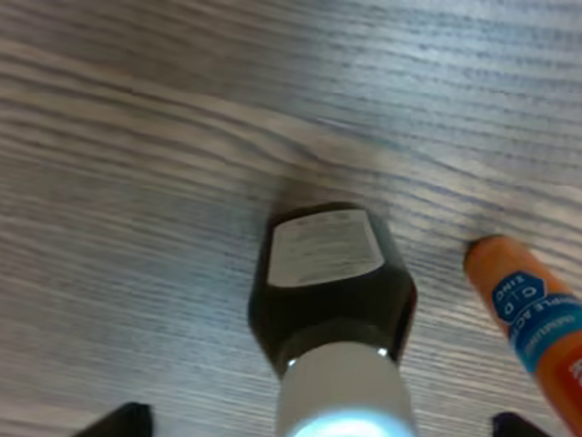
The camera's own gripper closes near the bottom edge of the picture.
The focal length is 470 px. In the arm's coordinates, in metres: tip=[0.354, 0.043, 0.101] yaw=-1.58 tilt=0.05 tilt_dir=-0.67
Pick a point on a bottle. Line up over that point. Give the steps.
Bottle: pixel (335, 296)
Going straight down, the gripper lands at: (315, 430)
Error right in the picture: about 0.006 m
Error up in the picture: about 0.012 m
Picture right, in the arm's axes = (cos(yaw), sin(yaw)) = (cos(-1.58), sin(-1.58)) = (-0.009, -1.000)
Picture up, in the arm's axes = (-sin(yaw), cos(yaw)) = (1.000, -0.009)
Move = error right * picture right + error up * picture up = 0.006 * (-0.009, -1.000) + 0.012 * (1.000, -0.009) = (0.012, -0.006) m
Goal = tip + move = (0.354, 0.043) + (0.012, -0.006) = (0.366, 0.037) m
Distance to move = sqrt(0.012^2 + (-0.006)^2) = 0.013 m
Already lined up (within 0.02 m)? 0.013 < 0.02, so yes
